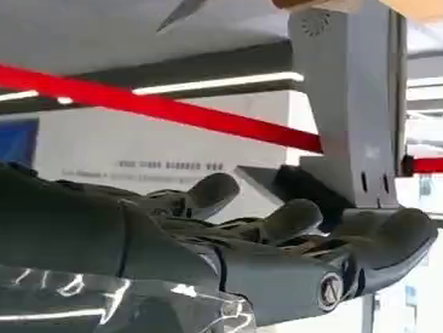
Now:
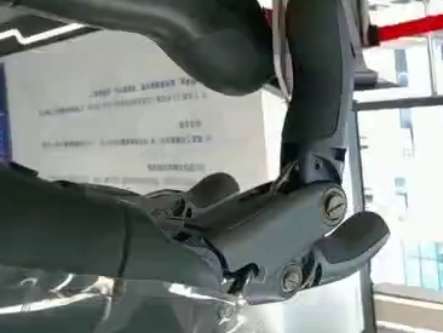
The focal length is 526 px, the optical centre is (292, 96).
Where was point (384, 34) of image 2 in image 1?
[419, 167]
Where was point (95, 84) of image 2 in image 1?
[120, 154]
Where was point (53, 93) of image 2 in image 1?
[80, 156]
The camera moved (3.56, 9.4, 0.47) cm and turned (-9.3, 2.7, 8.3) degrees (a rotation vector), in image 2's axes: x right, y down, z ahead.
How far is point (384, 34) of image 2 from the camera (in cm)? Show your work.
Match in image 1: (419, 167)
Lens distortion: small
Corrected for the turn = (419, 167) rotated by (9.3, -2.7, -8.3) degrees = (395, 64)
Disparity in y = 64 - 34 = 30 px
Pixels from centre = 64 - 96 = -32 px
Depth = (focal length · move down - pixels from centre · move ahead) / disparity = (526 · 9.4 - (-32) · 0.47) / 30 = (4944.4 - (-15.04)) / 30 = 4959.44 / 30 = 165.3 cm
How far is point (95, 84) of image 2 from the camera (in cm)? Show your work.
Match in image 1: (120, 154)
Lens distortion: small
Corrected for the turn = (120, 154) rotated by (9.3, -2.7, -8.3) degrees = (98, 95)
Disparity in y = 95 - 84 = 11 px
Pixels from centre = 95 - 96 = -1 px
Depth = (focal length · move down - pixels from centre · move ahead) / disparity = (526 · 9.4 - (-1) · 0.47) / 11 = (4944.4 - (-0.47)) / 11 = 4944.87 / 11 = 449.5 cm
